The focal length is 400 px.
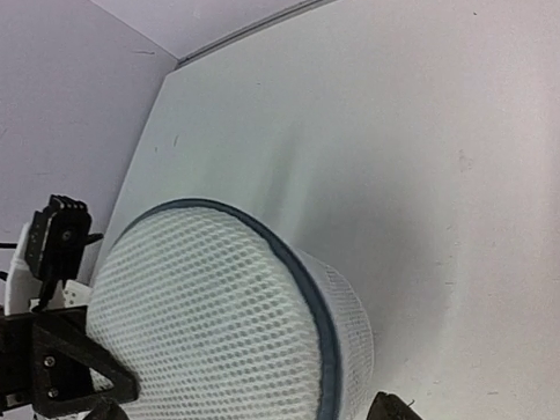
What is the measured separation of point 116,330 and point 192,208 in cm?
8.4

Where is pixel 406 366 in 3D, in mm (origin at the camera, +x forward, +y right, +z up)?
(271, 96, -115)

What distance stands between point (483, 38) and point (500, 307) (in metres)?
0.249

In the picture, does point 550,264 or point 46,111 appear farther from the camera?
point 46,111

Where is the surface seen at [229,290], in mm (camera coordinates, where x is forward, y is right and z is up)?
(163, -21, -34)

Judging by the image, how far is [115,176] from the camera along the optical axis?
28.96 inches

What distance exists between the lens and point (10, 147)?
58.0 centimetres

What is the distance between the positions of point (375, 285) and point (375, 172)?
0.104 m

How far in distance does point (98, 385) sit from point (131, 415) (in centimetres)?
2.9

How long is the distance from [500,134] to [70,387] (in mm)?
364

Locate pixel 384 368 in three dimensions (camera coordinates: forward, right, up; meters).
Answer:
(0.281, 0.082, -0.120)

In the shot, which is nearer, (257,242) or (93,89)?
(257,242)

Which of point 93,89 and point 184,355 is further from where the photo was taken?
point 93,89

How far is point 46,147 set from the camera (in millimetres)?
631

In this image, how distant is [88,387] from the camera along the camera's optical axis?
212 millimetres

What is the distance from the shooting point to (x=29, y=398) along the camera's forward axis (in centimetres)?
20.3

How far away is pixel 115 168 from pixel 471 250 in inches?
26.20

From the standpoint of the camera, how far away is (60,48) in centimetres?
63.9

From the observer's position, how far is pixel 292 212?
16.07 inches

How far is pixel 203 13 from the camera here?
26.43 inches

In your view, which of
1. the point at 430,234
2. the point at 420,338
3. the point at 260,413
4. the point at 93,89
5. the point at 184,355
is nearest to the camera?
the point at 260,413

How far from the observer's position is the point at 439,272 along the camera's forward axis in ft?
0.932

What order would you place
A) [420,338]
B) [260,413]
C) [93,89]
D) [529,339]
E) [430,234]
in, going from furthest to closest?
[93,89]
[430,234]
[420,338]
[529,339]
[260,413]
